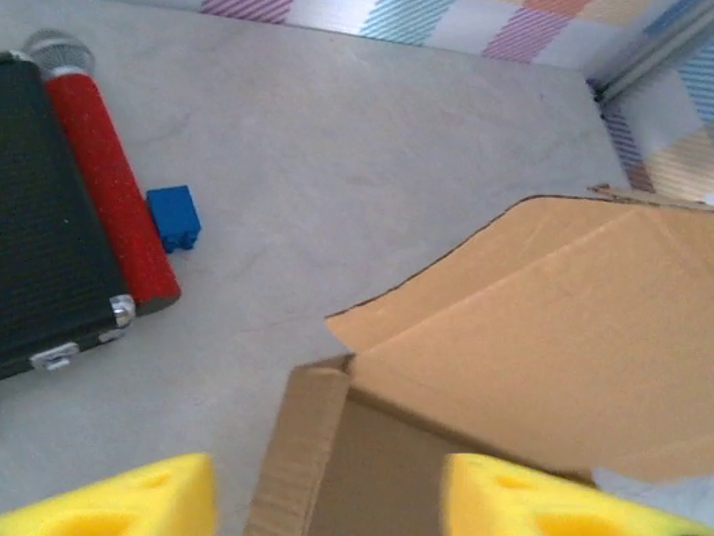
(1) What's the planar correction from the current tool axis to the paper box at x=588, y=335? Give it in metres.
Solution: To line the gripper up with the paper box at x=588, y=335 in its own frame, it should move 0.129 m right and 0.067 m down.
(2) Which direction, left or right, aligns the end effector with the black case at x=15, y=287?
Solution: It's left for the black case at x=15, y=287.
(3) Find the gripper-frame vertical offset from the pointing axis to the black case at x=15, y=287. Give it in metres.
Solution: In the gripper's frame, the vertical correction needed to align with the black case at x=15, y=287 is 0.065 m down.
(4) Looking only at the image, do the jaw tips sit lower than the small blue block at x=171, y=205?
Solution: Yep.
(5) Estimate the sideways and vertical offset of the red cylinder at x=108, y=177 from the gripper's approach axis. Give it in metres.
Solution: Aligning the claw with the red cylinder at x=108, y=177 in gripper coordinates takes 0.157 m left and 0.027 m down.
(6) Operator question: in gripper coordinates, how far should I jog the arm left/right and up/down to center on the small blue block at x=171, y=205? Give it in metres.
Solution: The gripper should go 0.118 m left and 0.051 m down.
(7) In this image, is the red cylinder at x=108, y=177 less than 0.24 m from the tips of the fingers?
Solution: nope
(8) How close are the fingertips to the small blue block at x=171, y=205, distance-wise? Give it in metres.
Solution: Approximately 0.342 m.
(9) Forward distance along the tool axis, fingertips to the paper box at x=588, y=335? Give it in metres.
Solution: About 0.156 m, forward only.
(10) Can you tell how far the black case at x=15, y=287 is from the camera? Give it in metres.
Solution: That's 0.307 m.
